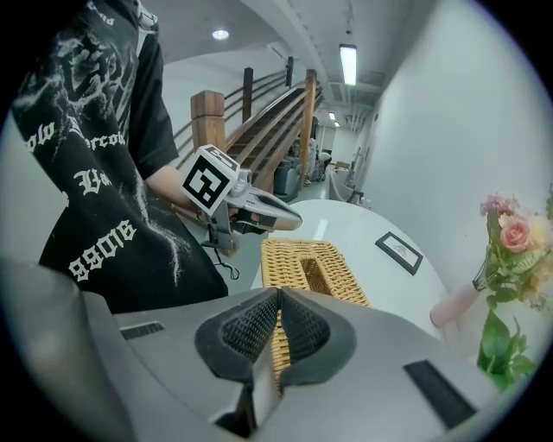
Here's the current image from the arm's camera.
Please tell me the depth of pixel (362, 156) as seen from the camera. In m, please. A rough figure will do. 2.99 metres
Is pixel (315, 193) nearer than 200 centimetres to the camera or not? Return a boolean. False
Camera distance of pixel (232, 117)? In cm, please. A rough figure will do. 235 centimetres
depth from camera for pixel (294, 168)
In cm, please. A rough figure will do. 209 centimetres
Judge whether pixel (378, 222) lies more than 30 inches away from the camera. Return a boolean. False
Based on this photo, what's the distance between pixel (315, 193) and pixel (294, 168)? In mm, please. 1007 millimetres
